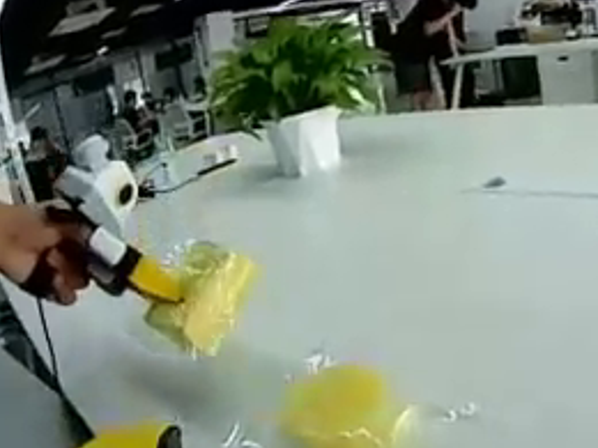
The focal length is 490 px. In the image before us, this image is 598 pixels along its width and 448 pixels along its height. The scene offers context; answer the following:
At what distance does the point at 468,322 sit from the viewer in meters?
0.380

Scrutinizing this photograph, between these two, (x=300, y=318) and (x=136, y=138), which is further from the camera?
(x=136, y=138)

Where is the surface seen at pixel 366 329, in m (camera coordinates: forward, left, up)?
(0.421, -0.057, -0.093)

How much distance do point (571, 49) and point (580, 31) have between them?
1.273 metres

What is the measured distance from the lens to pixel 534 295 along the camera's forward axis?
15.12 inches

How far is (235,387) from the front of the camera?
1.299 feet

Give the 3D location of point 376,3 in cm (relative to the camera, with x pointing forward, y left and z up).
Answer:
(568.7, -82.2, 279.4)

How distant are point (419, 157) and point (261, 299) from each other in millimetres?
531

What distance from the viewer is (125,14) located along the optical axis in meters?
5.912

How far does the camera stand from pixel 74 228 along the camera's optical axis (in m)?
0.416

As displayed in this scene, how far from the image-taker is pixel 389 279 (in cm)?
49.4

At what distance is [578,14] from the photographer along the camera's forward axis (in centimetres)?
338.8

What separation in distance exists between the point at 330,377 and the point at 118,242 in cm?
22.5

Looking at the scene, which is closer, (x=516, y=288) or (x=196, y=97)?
(x=516, y=288)

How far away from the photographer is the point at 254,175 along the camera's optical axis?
118.4 cm

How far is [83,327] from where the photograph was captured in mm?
608

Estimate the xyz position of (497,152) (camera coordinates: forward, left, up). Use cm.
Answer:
(82.7, -35.9, 13.3)

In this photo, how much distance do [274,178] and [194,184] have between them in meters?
0.307

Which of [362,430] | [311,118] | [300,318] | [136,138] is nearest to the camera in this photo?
[362,430]

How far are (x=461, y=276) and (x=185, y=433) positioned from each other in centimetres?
29.7

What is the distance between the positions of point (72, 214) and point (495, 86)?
4284mm

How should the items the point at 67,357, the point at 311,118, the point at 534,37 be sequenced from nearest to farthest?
the point at 67,357 < the point at 311,118 < the point at 534,37

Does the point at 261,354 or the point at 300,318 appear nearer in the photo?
the point at 261,354
